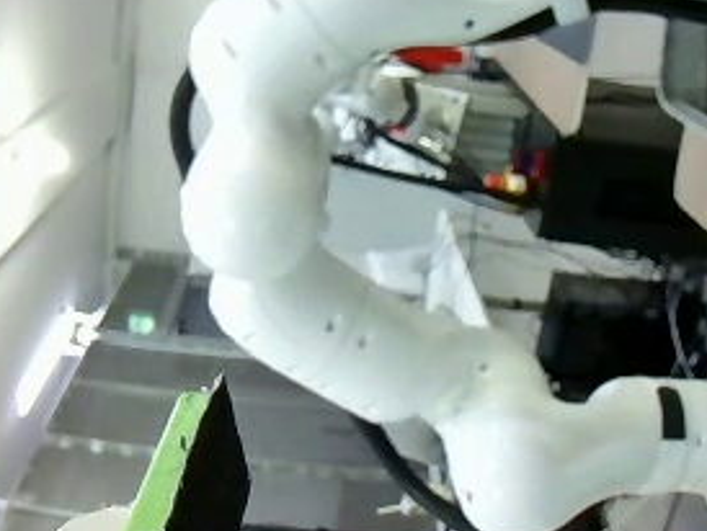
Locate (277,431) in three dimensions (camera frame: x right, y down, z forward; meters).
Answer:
(-0.369, 0.805, 4.524)

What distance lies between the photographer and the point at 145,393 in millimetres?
4620

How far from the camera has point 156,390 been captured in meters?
4.650

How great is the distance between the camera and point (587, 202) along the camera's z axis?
195.6 cm

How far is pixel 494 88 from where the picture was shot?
2.460 meters

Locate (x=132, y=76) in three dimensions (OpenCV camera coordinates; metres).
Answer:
(-1.318, -1.100, 5.443)

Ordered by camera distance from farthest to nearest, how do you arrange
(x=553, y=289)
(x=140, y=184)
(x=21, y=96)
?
(x=140, y=184) > (x=21, y=96) > (x=553, y=289)

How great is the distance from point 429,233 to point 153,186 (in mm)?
3432

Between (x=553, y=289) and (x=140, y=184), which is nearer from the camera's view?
(x=553, y=289)

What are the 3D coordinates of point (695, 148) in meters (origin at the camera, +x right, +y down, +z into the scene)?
(0.363, -0.120, 0.958)

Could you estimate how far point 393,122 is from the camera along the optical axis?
220.5 cm

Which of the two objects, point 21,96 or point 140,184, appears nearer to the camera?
point 21,96

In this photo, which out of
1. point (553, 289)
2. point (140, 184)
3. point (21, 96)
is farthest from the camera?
point (140, 184)

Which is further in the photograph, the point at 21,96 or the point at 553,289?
the point at 21,96

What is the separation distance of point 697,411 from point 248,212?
0.460 metres

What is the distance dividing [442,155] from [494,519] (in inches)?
61.07

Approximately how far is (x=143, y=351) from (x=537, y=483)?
431.5cm

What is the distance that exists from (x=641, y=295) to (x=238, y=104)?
2459 millimetres

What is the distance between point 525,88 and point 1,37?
2.223 metres

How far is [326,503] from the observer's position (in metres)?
4.130

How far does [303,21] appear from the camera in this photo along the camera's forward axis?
25.08 inches

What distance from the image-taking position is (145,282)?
5560 millimetres

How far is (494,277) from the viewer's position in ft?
10.094
